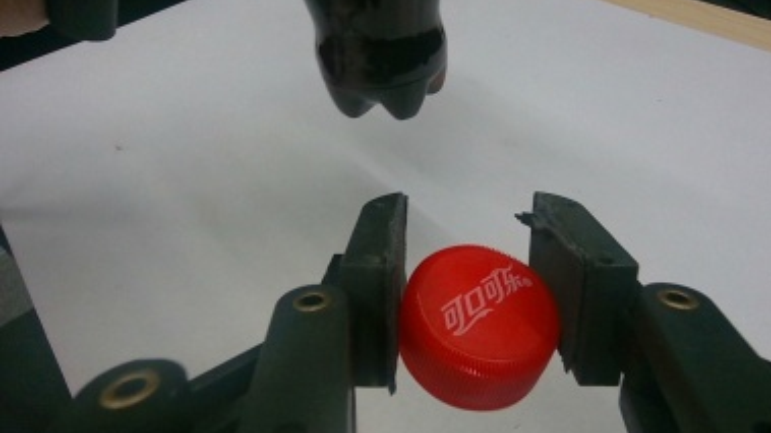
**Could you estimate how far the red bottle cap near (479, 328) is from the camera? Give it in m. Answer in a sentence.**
The estimated depth of the red bottle cap near (479, 328) from the camera is 0.079 metres.

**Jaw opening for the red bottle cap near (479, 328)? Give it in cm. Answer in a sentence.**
The estimated width of the red bottle cap near (479, 328) is 2.8 centimetres.

